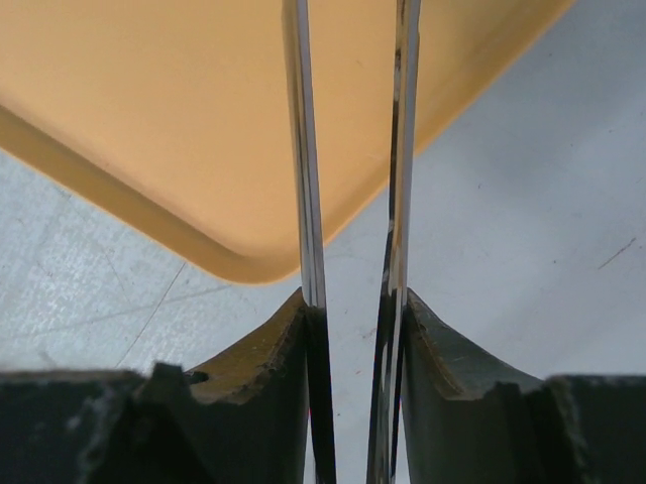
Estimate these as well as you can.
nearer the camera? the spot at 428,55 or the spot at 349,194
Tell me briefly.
The spot at 428,55, I think.
